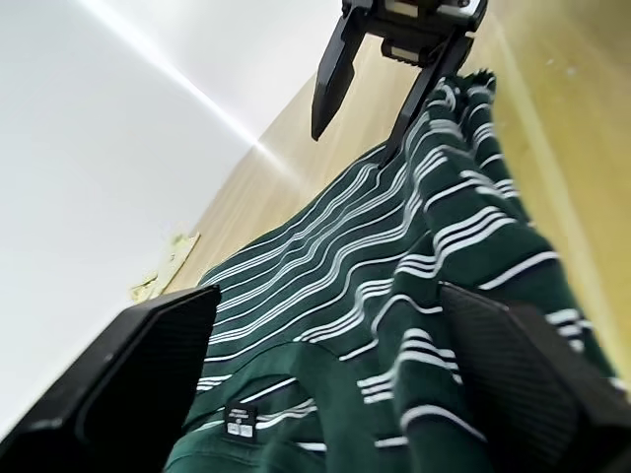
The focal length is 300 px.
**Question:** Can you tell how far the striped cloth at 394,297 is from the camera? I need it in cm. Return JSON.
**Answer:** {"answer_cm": 12.9}

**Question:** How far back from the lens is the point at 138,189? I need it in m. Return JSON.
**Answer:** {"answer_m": 0.708}

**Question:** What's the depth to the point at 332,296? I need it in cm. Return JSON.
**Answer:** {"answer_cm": 20.4}

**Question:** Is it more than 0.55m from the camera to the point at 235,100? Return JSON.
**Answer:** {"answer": true}

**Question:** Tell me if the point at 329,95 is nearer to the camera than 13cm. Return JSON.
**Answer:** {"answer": false}

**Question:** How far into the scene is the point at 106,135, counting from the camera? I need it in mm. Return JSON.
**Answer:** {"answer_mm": 691}

